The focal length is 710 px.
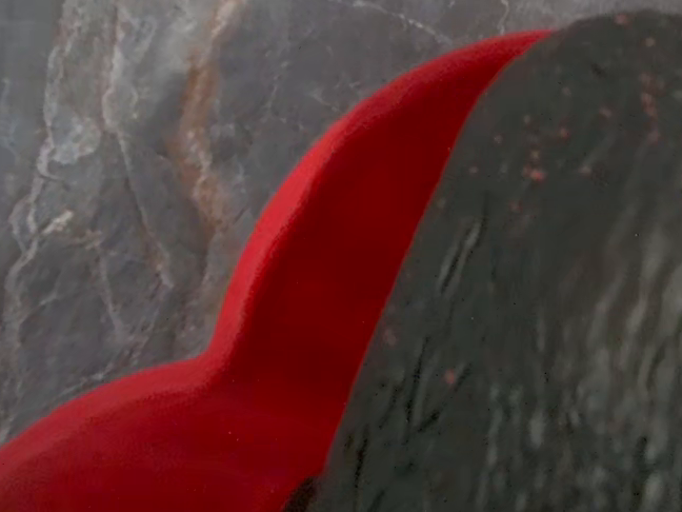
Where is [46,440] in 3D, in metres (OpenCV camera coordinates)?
(-0.036, 0.021, 0.108)

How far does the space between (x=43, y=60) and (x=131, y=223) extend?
3.7 centimetres

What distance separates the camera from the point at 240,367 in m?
0.108

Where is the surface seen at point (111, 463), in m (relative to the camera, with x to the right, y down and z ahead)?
(-0.030, 0.025, 0.114)

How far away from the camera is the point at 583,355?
0.221 feet

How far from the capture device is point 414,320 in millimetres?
77

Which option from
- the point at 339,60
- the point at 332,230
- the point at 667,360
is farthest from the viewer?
the point at 339,60

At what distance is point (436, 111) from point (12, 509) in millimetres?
76

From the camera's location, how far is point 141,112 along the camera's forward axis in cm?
15.7

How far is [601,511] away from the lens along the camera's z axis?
0.066 metres

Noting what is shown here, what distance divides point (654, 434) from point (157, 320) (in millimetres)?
115

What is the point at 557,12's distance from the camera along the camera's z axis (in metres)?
0.139

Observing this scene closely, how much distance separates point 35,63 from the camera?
159 millimetres

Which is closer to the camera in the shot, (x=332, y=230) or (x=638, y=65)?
(x=638, y=65)

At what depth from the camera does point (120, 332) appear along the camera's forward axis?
0.162 m

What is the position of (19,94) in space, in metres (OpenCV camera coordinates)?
(-0.064, -0.033, 0.161)

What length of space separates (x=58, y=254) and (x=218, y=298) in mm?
34

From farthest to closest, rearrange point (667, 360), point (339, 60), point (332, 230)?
point (339, 60) > point (332, 230) > point (667, 360)

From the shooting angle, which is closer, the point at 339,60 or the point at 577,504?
the point at 577,504

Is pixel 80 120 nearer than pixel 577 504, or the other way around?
pixel 577 504

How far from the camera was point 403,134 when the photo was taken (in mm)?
100

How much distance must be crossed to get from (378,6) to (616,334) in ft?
0.324
